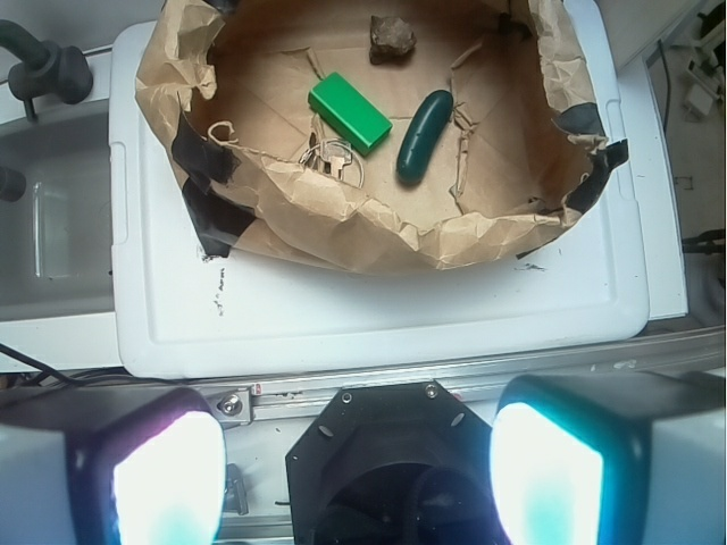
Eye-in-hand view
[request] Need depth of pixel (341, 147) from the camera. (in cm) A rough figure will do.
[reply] about 32 cm
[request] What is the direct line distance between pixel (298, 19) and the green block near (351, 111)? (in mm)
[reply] about 109 mm
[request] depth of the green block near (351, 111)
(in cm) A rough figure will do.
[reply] about 31 cm
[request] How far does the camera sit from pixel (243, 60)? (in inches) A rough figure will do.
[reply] about 13 in
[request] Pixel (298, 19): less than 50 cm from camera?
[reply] yep
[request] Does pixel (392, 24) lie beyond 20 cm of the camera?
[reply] yep
